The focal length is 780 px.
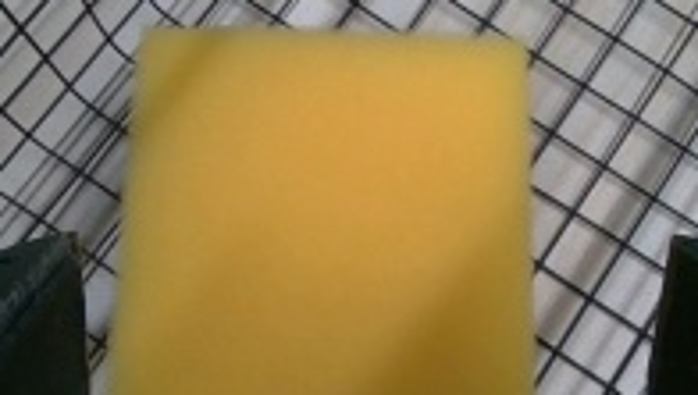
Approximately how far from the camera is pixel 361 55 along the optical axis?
5.43 inches

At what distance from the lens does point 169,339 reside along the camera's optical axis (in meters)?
0.12

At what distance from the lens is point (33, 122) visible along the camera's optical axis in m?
0.16

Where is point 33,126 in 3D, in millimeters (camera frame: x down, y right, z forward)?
(-15, -65, 157)

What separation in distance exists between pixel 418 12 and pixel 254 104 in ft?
0.19

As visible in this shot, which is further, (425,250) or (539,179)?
(539,179)

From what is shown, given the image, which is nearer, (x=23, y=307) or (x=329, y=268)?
(x=23, y=307)

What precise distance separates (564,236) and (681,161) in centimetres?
3.2

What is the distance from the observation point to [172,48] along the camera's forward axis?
5.33 inches

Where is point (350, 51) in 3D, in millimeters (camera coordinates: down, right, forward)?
(-26, 0, 138)

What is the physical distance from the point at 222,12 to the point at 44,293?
0.10 metres

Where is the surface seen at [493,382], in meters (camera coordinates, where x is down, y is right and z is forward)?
(0.030, 0.023, 0.124)

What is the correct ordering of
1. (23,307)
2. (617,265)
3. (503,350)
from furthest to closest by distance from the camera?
(617,265) → (503,350) → (23,307)

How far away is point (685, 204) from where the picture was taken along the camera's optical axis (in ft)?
0.56

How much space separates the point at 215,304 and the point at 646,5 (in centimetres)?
12.1

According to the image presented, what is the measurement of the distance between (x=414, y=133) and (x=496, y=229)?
21 mm

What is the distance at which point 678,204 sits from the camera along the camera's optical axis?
17.0 centimetres

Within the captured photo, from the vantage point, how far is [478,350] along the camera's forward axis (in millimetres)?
125

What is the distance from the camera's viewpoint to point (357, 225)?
0.423ft

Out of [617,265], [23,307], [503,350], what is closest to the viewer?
[23,307]

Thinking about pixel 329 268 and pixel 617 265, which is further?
pixel 617 265

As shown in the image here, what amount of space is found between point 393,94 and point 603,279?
0.211 ft

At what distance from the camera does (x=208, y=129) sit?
0.13 m
